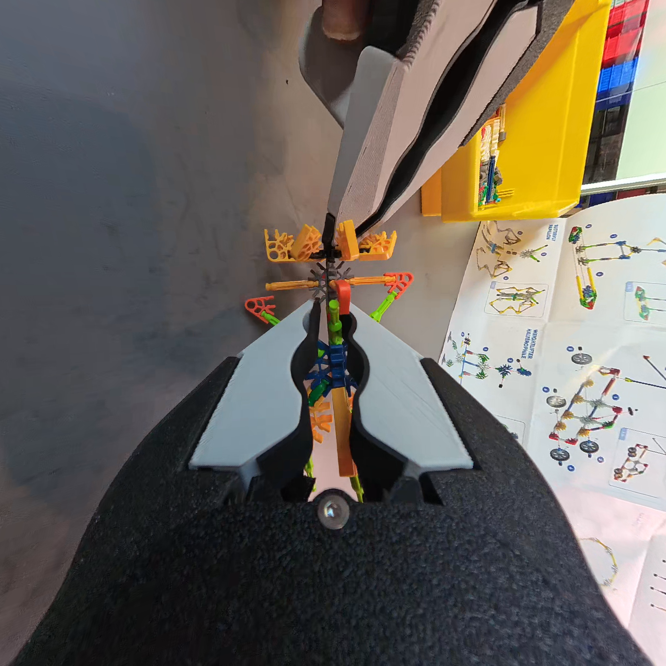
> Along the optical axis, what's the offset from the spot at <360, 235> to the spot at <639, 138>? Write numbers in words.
Two hundred eighty centimetres.
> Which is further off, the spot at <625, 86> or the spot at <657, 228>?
The spot at <625, 86>.
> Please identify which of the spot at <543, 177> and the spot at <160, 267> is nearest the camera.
The spot at <160, 267>.
